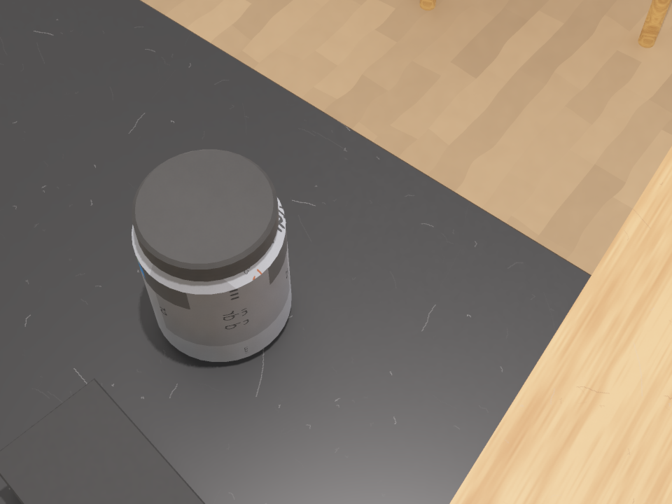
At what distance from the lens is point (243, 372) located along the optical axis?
0.542 meters

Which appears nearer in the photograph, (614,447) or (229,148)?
(614,447)

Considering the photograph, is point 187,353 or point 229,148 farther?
point 229,148

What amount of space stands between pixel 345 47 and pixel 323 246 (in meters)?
1.165

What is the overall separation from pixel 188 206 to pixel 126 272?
0.114 meters

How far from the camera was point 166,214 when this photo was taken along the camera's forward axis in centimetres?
47.6

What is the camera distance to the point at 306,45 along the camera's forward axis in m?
1.699

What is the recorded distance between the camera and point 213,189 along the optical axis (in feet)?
1.588

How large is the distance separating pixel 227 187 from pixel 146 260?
53 mm

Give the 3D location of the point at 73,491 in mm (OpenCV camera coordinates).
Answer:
(-122, 111, 464)

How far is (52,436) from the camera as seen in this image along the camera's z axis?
478mm

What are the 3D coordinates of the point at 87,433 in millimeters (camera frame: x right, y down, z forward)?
(-119, 87, 479)

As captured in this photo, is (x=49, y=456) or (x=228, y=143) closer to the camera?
(x=49, y=456)

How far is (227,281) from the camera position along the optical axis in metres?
0.476

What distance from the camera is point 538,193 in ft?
5.038

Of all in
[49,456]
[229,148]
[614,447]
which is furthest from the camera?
[229,148]

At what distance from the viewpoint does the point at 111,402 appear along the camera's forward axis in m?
0.488

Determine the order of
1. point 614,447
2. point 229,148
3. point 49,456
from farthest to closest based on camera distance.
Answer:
1. point 229,148
2. point 614,447
3. point 49,456

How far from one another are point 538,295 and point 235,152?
0.206m

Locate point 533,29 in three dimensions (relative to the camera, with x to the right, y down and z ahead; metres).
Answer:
(0.340, -0.383, 1.719)

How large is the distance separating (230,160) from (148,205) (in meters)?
0.046

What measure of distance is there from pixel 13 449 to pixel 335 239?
0.216 meters

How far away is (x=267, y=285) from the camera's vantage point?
496 mm
